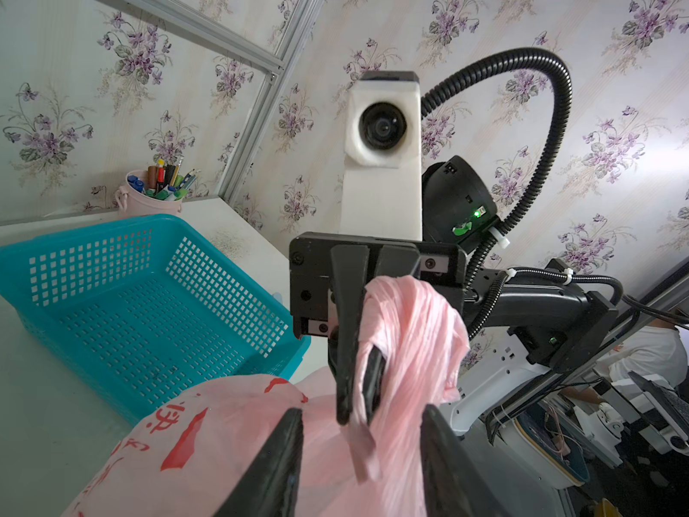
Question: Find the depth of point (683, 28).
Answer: 497 mm

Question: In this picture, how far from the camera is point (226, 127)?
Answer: 796 mm

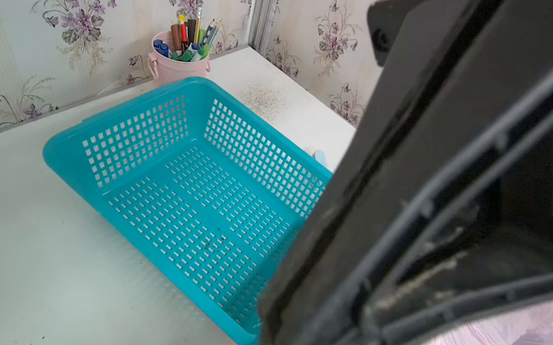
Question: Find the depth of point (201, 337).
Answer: 419 mm

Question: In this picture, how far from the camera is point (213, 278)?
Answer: 465 mm

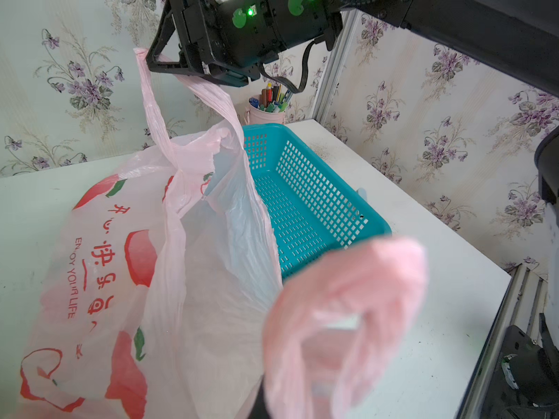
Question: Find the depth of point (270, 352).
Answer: 74 mm

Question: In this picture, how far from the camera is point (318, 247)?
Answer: 464 mm

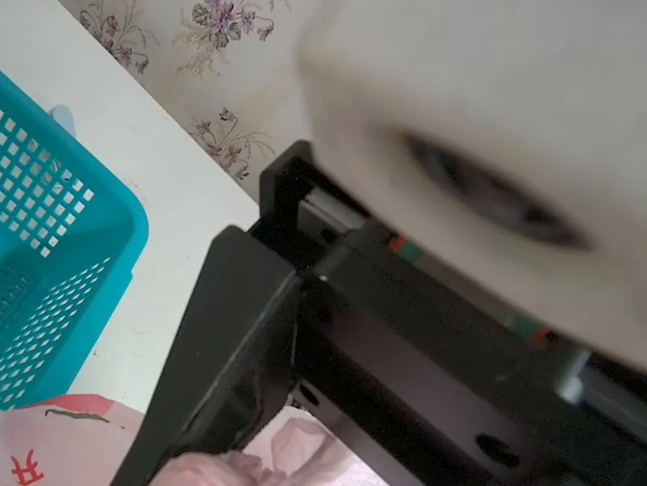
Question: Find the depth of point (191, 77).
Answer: 698 mm

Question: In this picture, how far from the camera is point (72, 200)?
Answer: 365 mm

